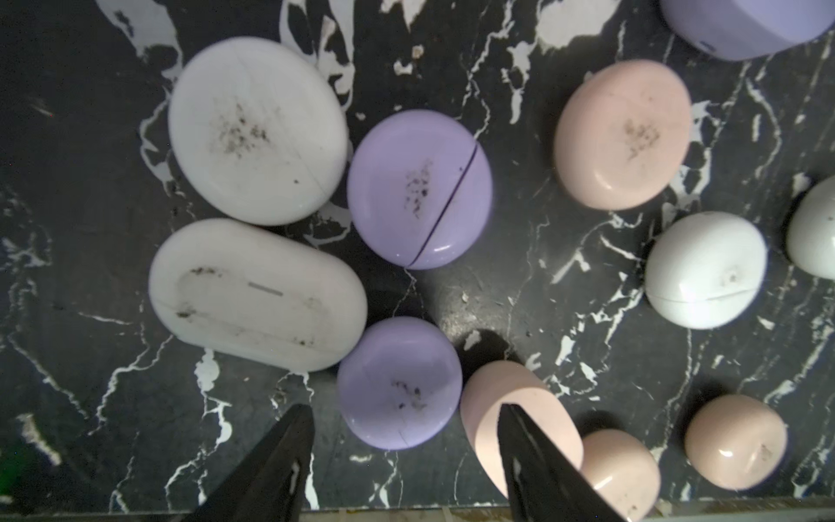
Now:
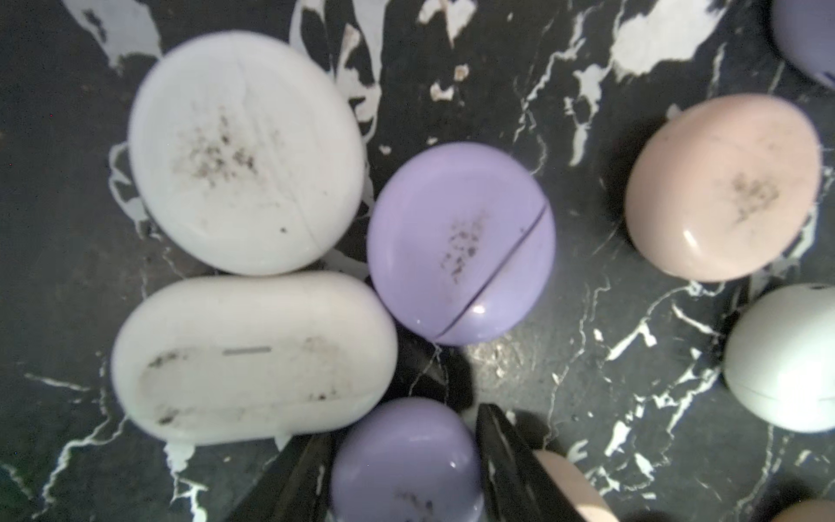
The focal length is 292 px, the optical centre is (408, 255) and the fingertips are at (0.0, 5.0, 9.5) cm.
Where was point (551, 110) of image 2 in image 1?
[491, 79]
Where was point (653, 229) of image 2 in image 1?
[573, 170]
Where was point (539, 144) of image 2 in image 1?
[483, 107]
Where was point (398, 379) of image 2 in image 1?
[382, 307]
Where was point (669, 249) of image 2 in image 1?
[587, 186]
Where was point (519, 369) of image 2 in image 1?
[480, 293]
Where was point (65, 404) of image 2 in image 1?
[112, 336]
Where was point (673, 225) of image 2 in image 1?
[586, 165]
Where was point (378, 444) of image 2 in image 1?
[373, 349]
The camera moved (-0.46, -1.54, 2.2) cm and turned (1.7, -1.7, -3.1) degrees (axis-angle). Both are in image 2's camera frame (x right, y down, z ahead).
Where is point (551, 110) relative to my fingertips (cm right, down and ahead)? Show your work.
In image 1: (491, 79)
Lens distortion: small
Corrected for the turn = (491, 79) rotated by (-1.7, 1.7, 3.1) degrees = (508, 94)
Shift in x = 508 - 551 = -43 px
Pixels from centre = 508 - 408 = 100 px
Depth = (focal length * move right - pixels from centre * move ahead) / shift = (292 * (-0.46) - 100 * 2.2) / (-43) = (-134.32 - 220) / (-43) = -354.32 / (-43) = 8.2 cm
Right of the camera ≈ 4.0 cm
Down from the camera ≈ -3.8 cm
Offset = (right, down, depth) - fingertips = (4.0, -3.8, 8.2) - (0.0, 5.0, 9.5) = (4.0, -8.8, -1.3) cm
Between the fingers? no
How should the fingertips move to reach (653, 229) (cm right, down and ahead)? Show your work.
In image 1: (573, 170)
Lens distortion: small
Corrected for the turn = (573, 170) rotated by (-1.7, 1.7, 3.1) degrees = (587, 187)
Shift in x = 587 - 653 = -66 px
Pixels from centre = 587 - 408 = 179 px
Depth = (focal length * move right - pixels from centre * move ahead) / shift = (292 * (-0.46) - 179 * 2.2) / (-66) = (-134.32 - 393.8) / (-66) = -528.12 / (-66) = 8.0 cm
Right of the camera = (x - centre x) * depth / focal length = (653 - 408) * 8.0 / 292 = 6.7 cm
Down from the camera = (y - centre y) * depth / focal length = (229 - 255) * 8.0 / 292 = -0.7 cm
Offset = (right, down, depth) - fingertips = (6.7, -0.7, 8.0) - (0.0, 5.0, 9.5) = (6.7, -5.7, -1.5) cm
Between the fingers? no
